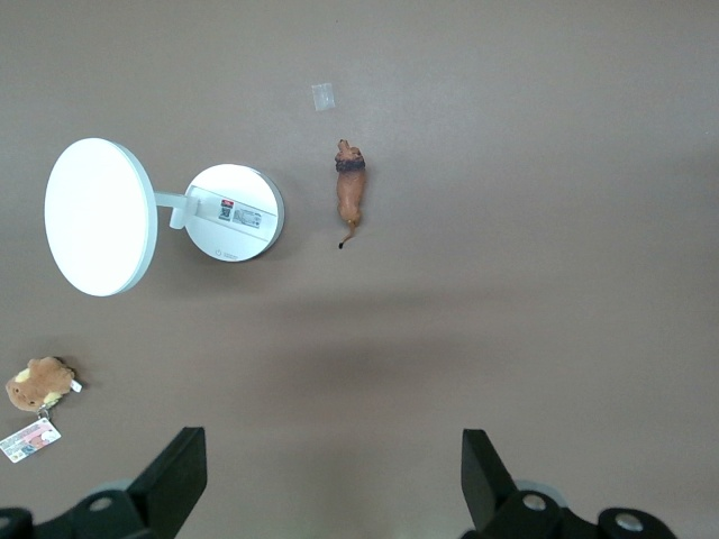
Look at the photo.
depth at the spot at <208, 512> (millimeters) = 641
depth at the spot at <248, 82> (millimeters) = 528
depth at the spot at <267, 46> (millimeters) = 520
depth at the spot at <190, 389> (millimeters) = 605
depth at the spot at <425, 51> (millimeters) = 516
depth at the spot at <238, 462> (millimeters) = 624
